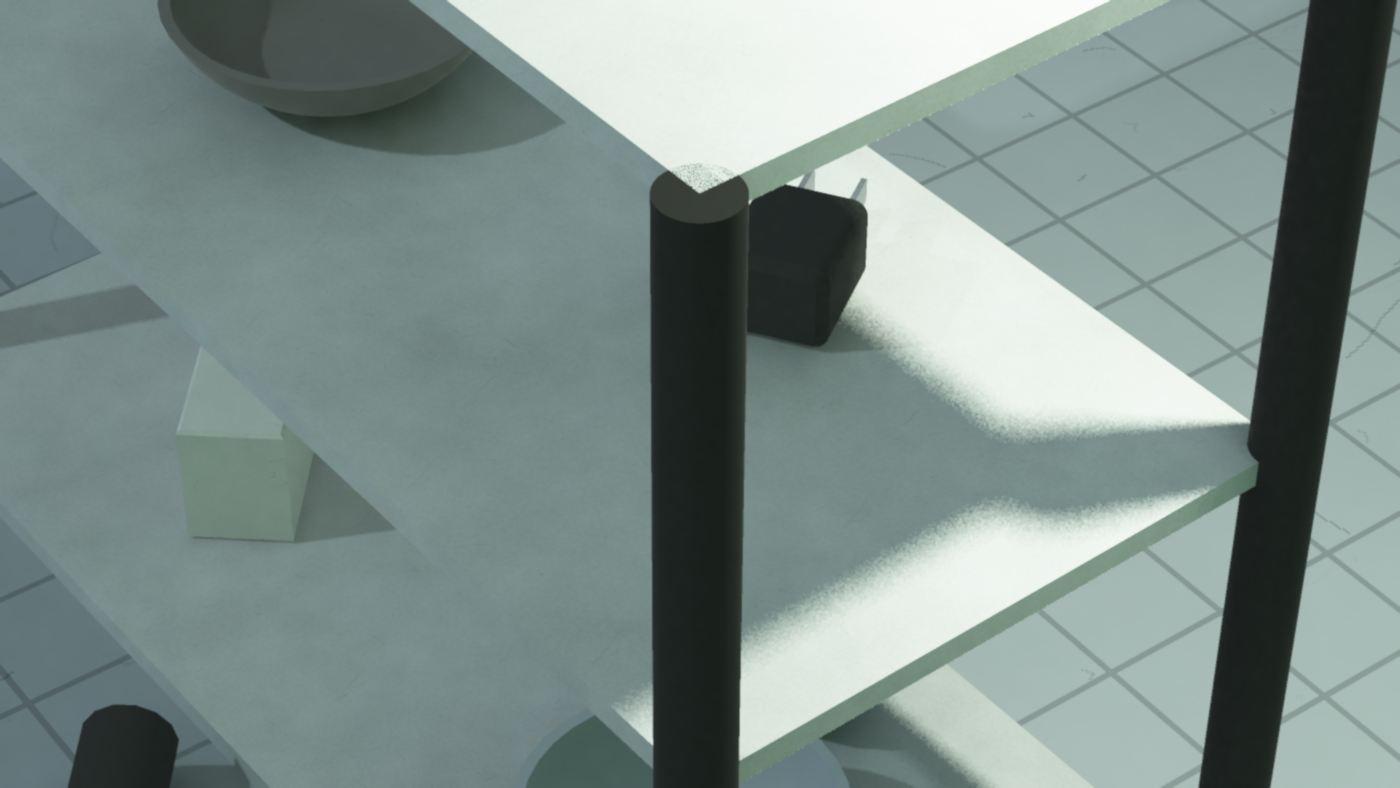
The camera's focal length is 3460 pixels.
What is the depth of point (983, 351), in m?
0.777
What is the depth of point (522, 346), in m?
0.778
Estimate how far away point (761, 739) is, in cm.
68.5
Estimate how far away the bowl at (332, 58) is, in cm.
82.1
